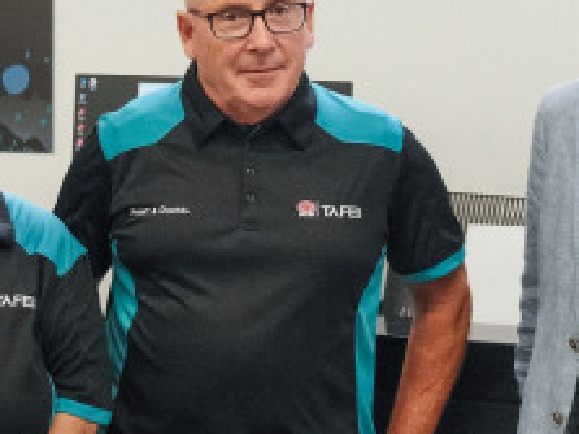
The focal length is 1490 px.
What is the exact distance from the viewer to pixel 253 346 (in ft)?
5.75

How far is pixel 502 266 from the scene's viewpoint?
2.24 meters

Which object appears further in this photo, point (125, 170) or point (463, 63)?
point (463, 63)

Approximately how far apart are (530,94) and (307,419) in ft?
2.89

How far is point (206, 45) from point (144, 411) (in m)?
0.45

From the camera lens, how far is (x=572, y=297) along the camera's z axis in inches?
69.0

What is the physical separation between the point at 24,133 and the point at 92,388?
1035 millimetres

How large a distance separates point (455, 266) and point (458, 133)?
628 millimetres

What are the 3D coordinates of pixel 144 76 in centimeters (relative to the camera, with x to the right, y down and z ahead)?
(-25, -24, 253)

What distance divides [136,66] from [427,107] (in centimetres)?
51

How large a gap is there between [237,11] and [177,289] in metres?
0.34

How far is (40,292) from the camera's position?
5.57ft

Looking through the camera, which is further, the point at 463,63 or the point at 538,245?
the point at 463,63

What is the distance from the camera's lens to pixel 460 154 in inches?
97.8

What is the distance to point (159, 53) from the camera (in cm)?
260

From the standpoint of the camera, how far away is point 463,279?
75.7 inches

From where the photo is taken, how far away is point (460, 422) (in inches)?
83.9

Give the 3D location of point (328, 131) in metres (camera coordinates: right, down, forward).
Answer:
(0.05, -0.10, 1.84)

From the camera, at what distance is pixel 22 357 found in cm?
166

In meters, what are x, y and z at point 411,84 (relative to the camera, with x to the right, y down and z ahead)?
(0.20, -0.22, 2.51)

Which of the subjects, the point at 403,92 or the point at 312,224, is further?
the point at 403,92
